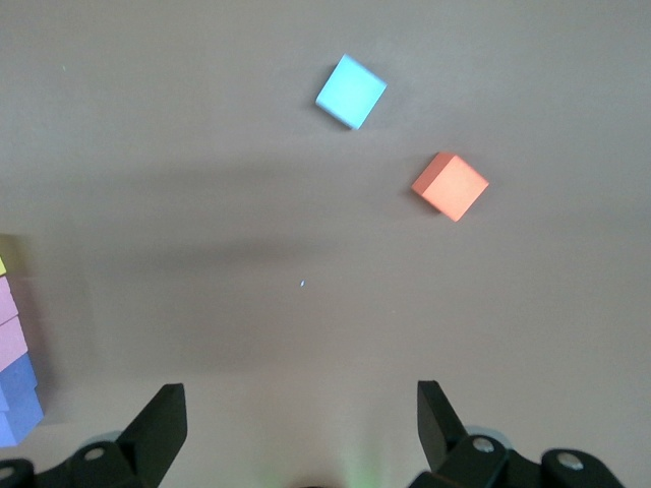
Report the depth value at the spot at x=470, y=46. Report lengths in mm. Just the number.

496

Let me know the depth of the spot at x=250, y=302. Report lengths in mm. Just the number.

587

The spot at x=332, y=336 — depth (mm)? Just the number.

609

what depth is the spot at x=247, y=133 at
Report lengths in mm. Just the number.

516

